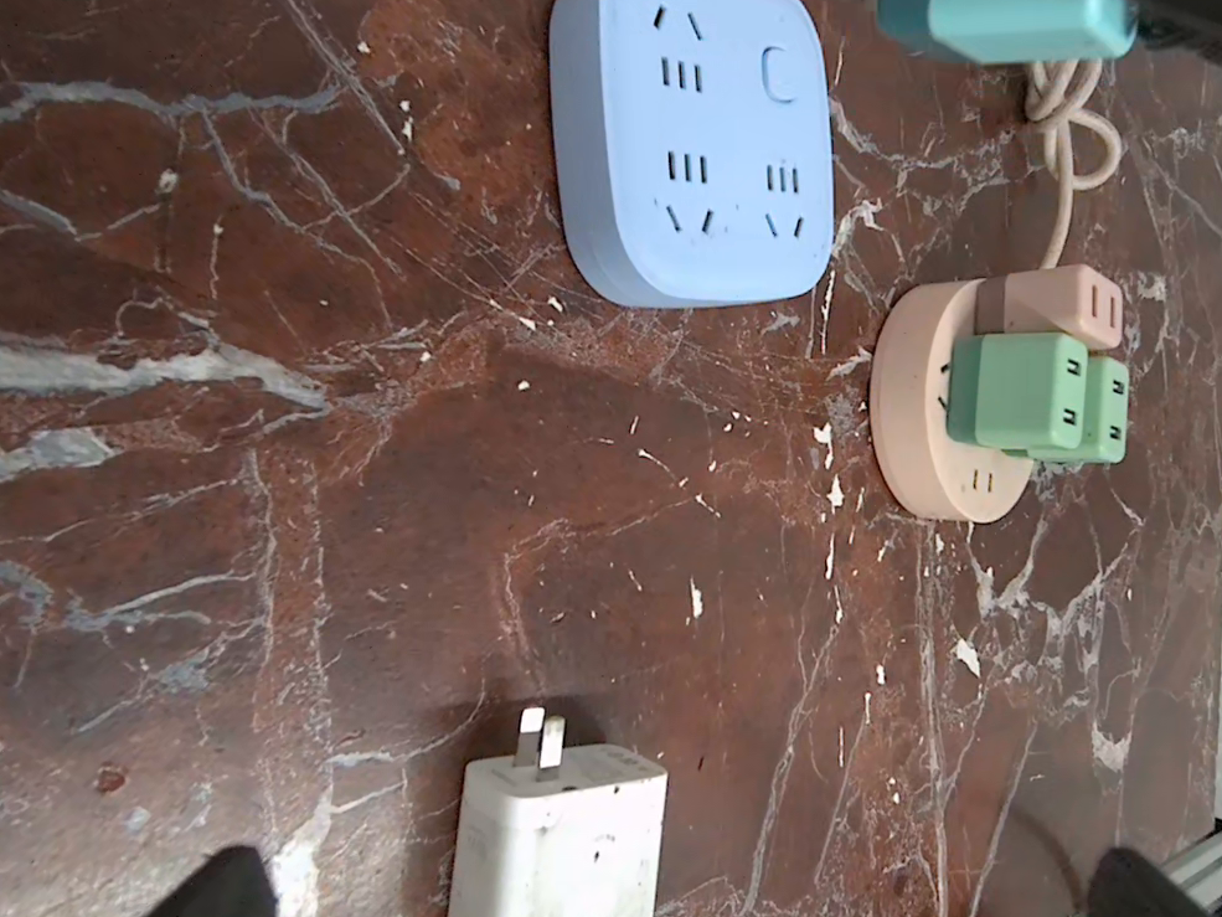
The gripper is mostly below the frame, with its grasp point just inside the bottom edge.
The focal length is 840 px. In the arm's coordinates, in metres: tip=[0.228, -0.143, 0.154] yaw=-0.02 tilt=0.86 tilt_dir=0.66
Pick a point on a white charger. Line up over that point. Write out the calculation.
White charger: pixel (561, 818)
Where the gripper would land: (273, 665)
Error right in the image ≈ 0.062 m
Error up in the image ≈ -0.042 m
Image right, in the arm's axes = (cos(yaw), sin(yaw)) = (cos(-0.02), sin(-0.02)) = (1.000, -0.020)
Image up, in the arm's axes = (-sin(yaw), cos(yaw)) = (0.020, 1.000)
Move = error right · image right + error up · image up = 0.062 · (1.000, -0.020) + (-0.042) · (0.020, 1.000) = (0.061, -0.043) m
Goal = tip + move = (0.228, -0.143) + (0.061, -0.043) = (0.289, -0.186) m
Distance to move = √(0.061² + (-0.043)²) = 0.075 m
Lined up already (within 0.02 m)? 0.075 ≥ 0.02, so no
